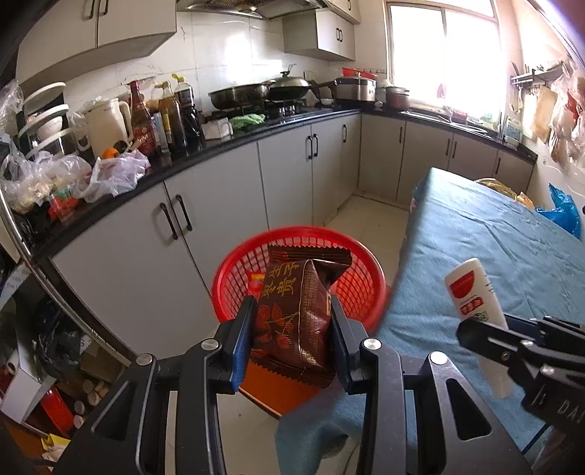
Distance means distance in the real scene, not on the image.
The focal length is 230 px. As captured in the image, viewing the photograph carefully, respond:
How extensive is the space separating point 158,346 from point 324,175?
1239mm

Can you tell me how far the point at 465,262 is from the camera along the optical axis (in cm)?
10.9

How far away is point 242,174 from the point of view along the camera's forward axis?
783 millimetres

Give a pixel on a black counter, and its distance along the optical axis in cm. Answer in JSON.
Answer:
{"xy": [227, 146], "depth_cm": 67.3}

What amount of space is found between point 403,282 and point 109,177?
625 mm

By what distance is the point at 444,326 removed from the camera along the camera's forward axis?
7.50 inches

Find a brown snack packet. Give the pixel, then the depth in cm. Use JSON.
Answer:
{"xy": [297, 318], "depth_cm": 9.0}

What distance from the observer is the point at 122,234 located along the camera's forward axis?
474 millimetres

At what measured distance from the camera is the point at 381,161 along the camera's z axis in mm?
1627

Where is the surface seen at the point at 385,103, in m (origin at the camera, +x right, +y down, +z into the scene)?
(0.834, -1.209, 1.642)

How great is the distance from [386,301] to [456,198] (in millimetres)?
372

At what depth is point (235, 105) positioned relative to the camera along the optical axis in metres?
0.89

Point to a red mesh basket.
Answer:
(362, 282)

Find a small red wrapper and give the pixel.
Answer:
(256,279)

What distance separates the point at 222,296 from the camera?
25.4 centimetres

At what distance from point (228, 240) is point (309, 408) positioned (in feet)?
2.38

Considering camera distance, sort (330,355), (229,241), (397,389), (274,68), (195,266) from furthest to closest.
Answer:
1. (274,68)
2. (229,241)
3. (195,266)
4. (330,355)
5. (397,389)

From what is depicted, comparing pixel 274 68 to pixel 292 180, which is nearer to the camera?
pixel 292 180

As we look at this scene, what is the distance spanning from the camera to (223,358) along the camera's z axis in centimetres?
7.2

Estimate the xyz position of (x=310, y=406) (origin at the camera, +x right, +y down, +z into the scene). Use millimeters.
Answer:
(20, 180, 189)

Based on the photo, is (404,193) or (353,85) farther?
(404,193)
